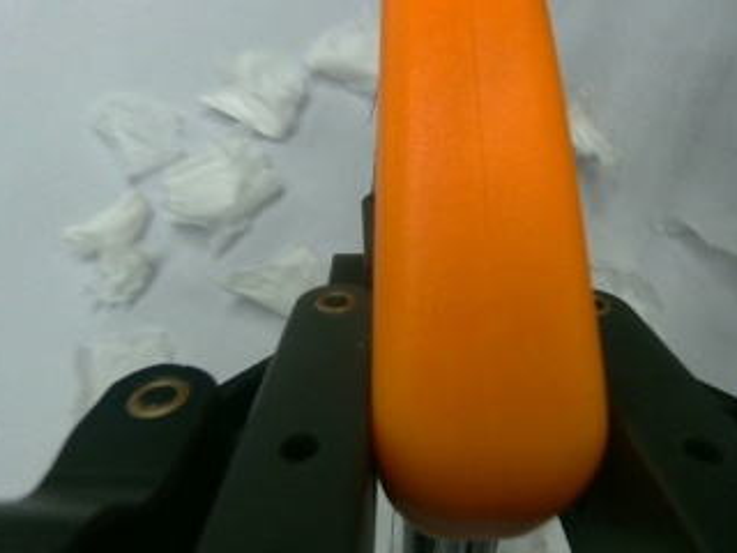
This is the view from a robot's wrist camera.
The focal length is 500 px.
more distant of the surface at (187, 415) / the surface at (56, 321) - the surface at (56, 321)
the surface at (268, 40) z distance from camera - 0.269 m
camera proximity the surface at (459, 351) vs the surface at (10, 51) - the surface at (459, 351)
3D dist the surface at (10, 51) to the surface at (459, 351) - 0.326 m
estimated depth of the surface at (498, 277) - 0.065 m
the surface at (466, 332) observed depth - 0.063 m
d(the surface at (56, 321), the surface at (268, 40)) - 0.173 m
